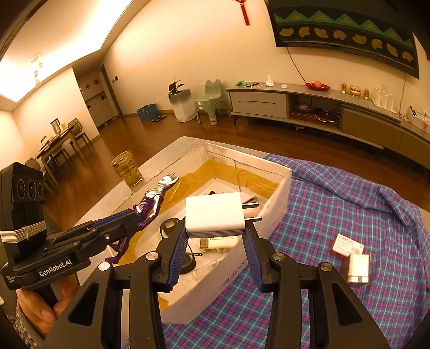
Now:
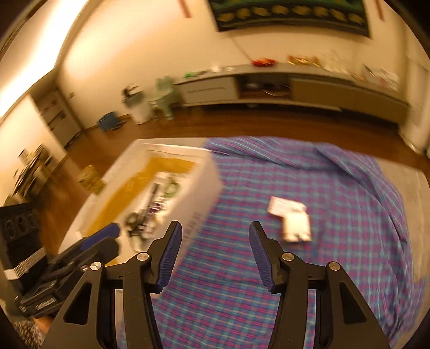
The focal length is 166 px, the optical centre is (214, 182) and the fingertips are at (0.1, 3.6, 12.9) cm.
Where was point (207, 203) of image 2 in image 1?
[271, 227]
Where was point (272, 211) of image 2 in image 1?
[334, 248]
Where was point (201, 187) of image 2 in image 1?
[276, 210]
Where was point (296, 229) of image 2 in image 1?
[358, 271]
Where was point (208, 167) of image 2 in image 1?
[286, 188]
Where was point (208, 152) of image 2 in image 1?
[290, 171]
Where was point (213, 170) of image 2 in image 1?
[287, 192]
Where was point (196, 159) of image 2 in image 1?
[271, 174]
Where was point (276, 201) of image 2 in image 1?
[338, 237]
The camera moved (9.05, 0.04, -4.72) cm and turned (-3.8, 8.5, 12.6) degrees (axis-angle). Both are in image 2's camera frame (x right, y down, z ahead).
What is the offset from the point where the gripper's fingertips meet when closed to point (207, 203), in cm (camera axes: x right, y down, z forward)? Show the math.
Same point in image 1: (271, 227)
Lens distortion: too large to triangulate
Depth by eye: about 35.1 cm
Right of the camera: about -1.5 cm
Down from the camera: about 4.6 cm
Offset = (right, down, depth) - fingertips = (-1.5, 4.6, 35.1) - (0.1, 3.6, 12.9) = (-1.6, 1.0, 22.2) cm
If I closed now, would that point be between the fingertips? no
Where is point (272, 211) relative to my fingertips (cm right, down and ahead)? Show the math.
Same point in image 1: (334, 248)
Lens distortion: too large to triangulate
Depth by eye: about 31.3 cm
Right of the camera: about 11.4 cm
Down from the camera: about 6.0 cm
Offset = (right, down, depth) - fingertips = (11.4, 6.0, 31.3) - (0.1, 3.6, 12.9) = (11.3, 2.4, 18.4) cm
If I closed now, would that point be between the fingertips? no
